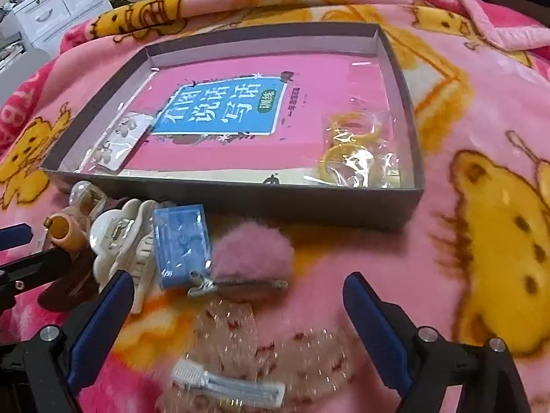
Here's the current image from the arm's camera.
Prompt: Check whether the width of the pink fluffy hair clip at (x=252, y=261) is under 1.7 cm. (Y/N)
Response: N

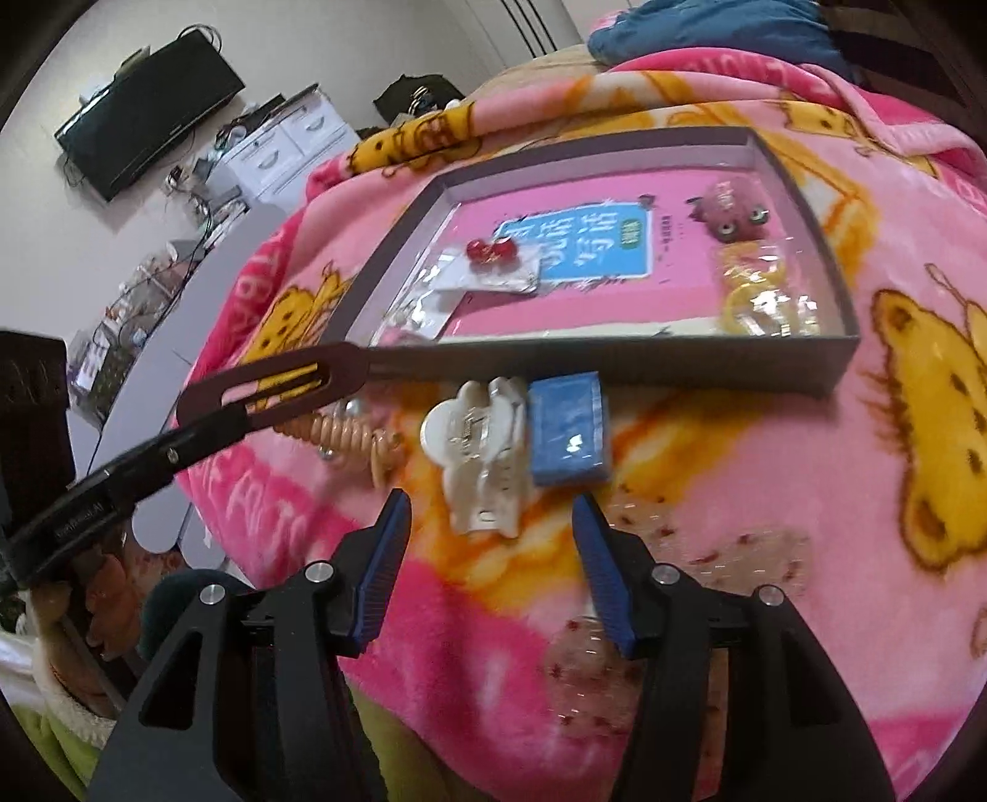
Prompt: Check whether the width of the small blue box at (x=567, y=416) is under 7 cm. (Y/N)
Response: Y

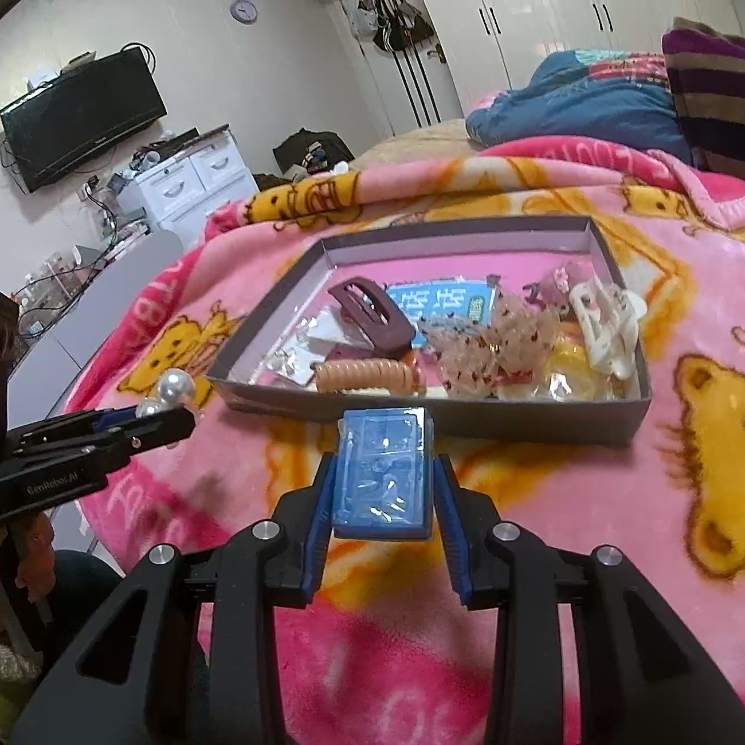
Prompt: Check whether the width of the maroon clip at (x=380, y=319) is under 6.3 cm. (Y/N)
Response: Y

